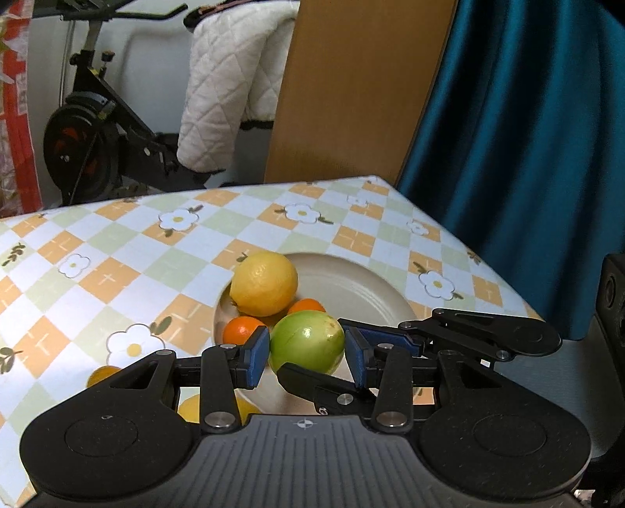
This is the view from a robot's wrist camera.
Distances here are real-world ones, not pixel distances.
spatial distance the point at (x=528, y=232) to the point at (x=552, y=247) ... 62 mm
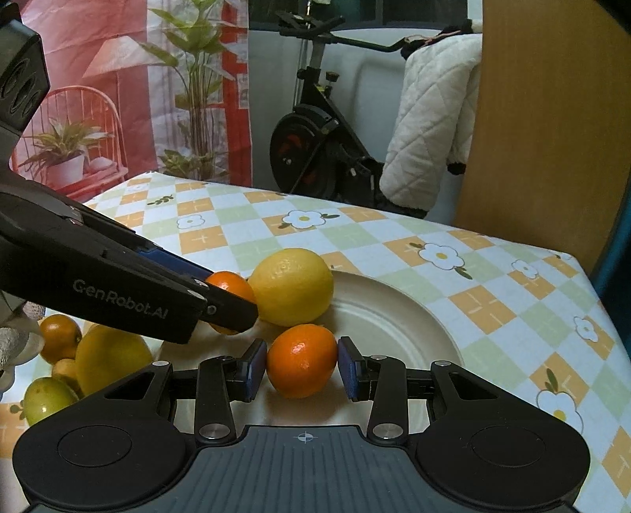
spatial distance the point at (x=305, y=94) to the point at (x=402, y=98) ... 576 mm
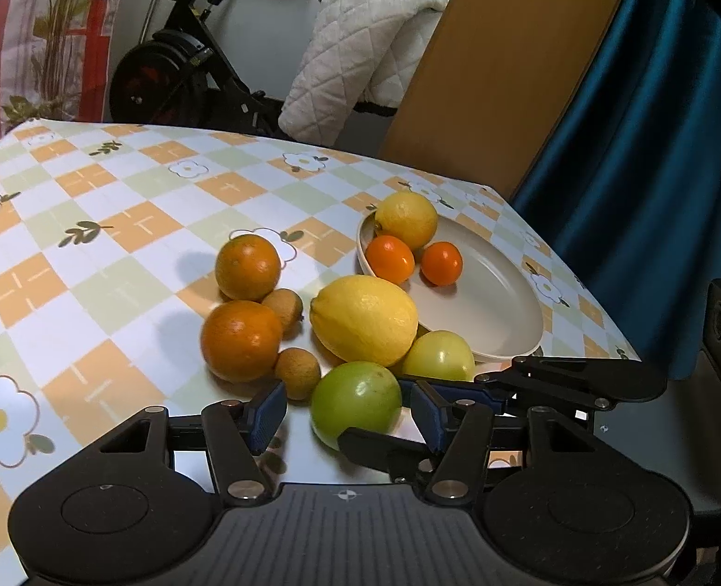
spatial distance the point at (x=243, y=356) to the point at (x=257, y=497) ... 112 mm
